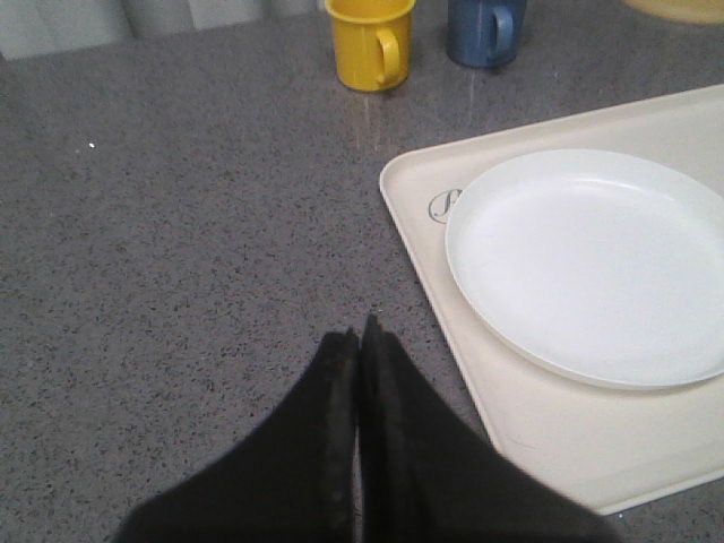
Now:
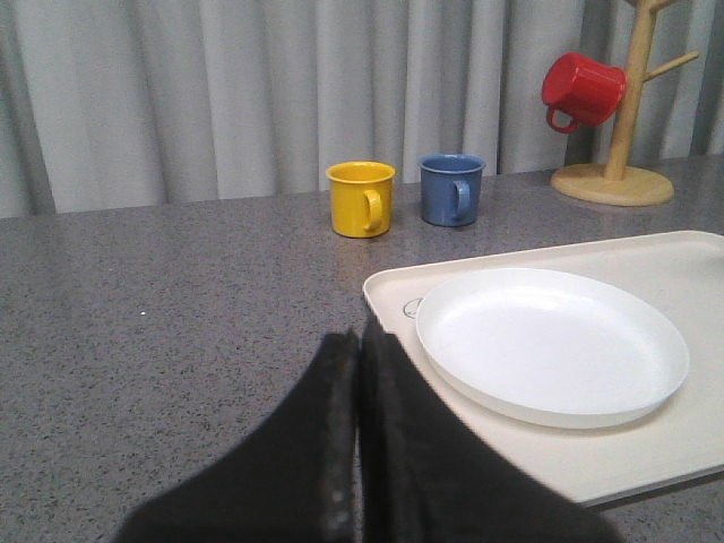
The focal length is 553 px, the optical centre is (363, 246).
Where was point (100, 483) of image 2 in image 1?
[99, 467]
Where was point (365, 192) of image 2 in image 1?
[378, 35]
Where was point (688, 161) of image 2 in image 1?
out of view
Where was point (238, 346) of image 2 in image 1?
[237, 268]
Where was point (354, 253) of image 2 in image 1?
[366, 118]
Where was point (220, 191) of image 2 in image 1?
[194, 15]
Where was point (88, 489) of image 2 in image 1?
[88, 476]
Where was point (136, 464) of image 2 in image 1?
[136, 440]
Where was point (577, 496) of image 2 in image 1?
[633, 484]
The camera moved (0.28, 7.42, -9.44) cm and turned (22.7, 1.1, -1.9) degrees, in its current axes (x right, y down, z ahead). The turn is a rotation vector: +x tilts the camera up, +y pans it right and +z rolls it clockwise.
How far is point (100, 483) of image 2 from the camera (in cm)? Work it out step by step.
Same point in image 1: (99, 467)
Lens distortion: small
With the camera's turn undone = (99, 467) rotated by (-22.7, -1.1, 1.9) degrees = (-10, 781)
Parallax in y = 781 - 483 = 298 px
Pixels from centre = 781 - 246 = 535 px
Depth = (focal length × move down - pixels from centre × move ahead) / parallax = (553 × 7.42 - 535 × (-9.44)) / 298 = (4103.26 - (-5050.4)) / 298 = 9153.66 / 298 = 30.7 cm
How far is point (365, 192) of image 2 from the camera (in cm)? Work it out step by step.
Same point in image 1: (378, 35)
Lens distortion: small
With the camera's turn undone = (378, 35) rotated by (-22.7, -1.1, 1.9) degrees = (370, 264)
Parallax in y = 264 - 192 = 72 px
Pixels from centre = 264 - 246 = 18 px
Depth = (focal length × move down - pixels from centre × move ahead) / parallax = (553 × 7.42 - 18 × (-9.44)) / 72 = (4103.26 - (-169.92)) / 72 = 4273.18 / 72 = 59.3 cm
